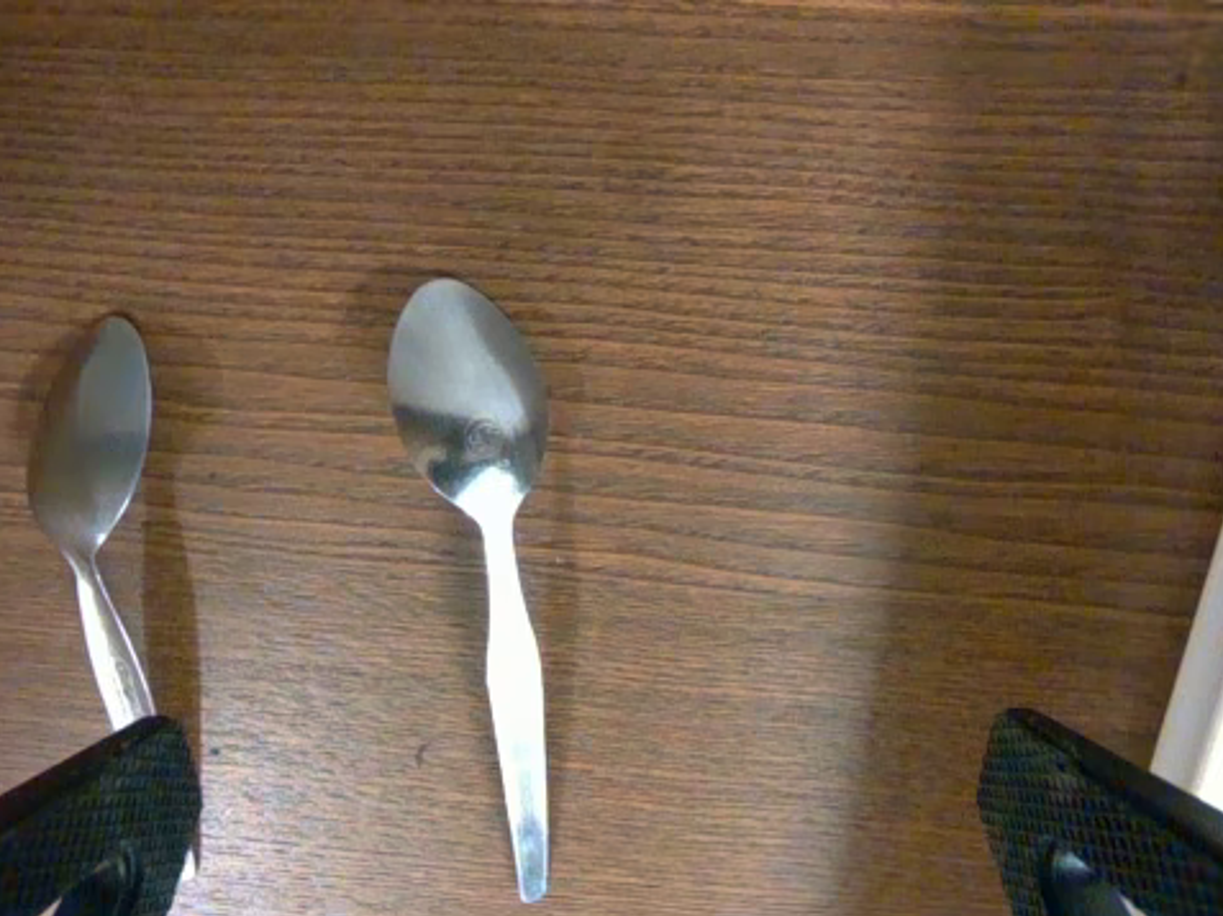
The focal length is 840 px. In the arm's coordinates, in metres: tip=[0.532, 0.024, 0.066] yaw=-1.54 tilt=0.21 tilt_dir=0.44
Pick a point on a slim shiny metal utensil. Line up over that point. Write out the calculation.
Slim shiny metal utensil: at (98, 401)
Spot straight below the gripper: (621, 539)
Error right in the image ≈ -0.099 m
Error up in the image ≈ 0.027 m
Image right, in the arm's axes = (cos(yaw), sin(yaw)) = (cos(-1.54), sin(-1.54)) = (0.031, -1.000)
Image up, in the arm's axes = (-sin(yaw), cos(yaw)) = (1.000, 0.031)
Move = error right * image right + error up * image up = -0.099 * (0.031, -1.000) + 0.027 * (1.000, 0.031) = (0.024, 0.100) m
Goal = tip + move = (0.532, 0.024) + (0.024, 0.100) = (0.556, 0.124) m
Distance to move = sqrt(0.024^2 + 0.100^2) = 0.103 m
Lined up before moving (within 0.02 m)? 0.103 >= 0.02, so no
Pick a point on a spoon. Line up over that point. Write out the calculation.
Spoon: at (465, 381)
Spot straight below the gripper: (621, 539)
Error right in the image ≈ -0.030 m
Error up in the image ≈ 0.032 m
Image right, in the arm's axes = (cos(yaw), sin(yaw)) = (cos(-1.54), sin(-1.54)) = (0.031, -1.000)
Image up, in the arm's axes = (-sin(yaw), cos(yaw)) = (1.000, 0.031)
Move = error right * image right + error up * image up = -0.030 * (0.031, -1.000) + 0.032 * (1.000, 0.031) = (0.031, 0.031) m
Goal = tip + move = (0.532, 0.024) + (0.031, 0.031) = (0.563, 0.055) m
Distance to move = sqrt(0.031^2 + 0.031^2) = 0.044 m
Lined up before moving (within 0.02 m)? 0.044 >= 0.02, so no
